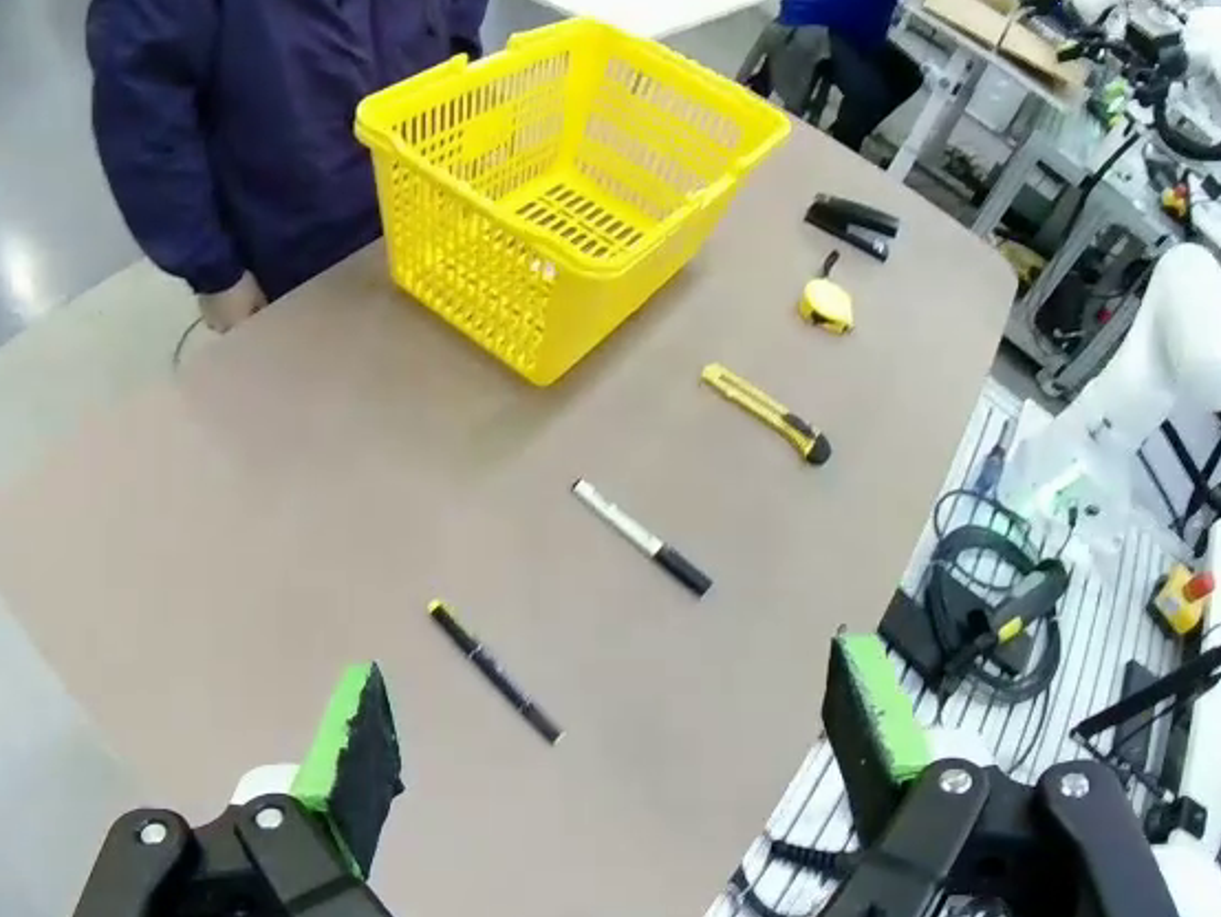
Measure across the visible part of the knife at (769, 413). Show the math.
True span ≈ 14.3 cm
Edge pixels: (708, 367), (827, 458)
Span in the image = sqrt((827 - 708)^2 + (458 - 367)^2) = 150 px
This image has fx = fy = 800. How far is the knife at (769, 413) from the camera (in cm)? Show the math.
Depth = focal length * true span / span in the image = 800 * 14.3 / 150 = 76.3 cm
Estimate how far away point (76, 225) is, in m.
1.884
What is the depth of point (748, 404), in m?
0.740
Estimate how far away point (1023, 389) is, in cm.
232.8
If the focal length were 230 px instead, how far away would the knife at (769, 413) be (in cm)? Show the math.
Depth = focal length * true span / span in the image = 230 * 14.3 / 150 = 21.9 cm
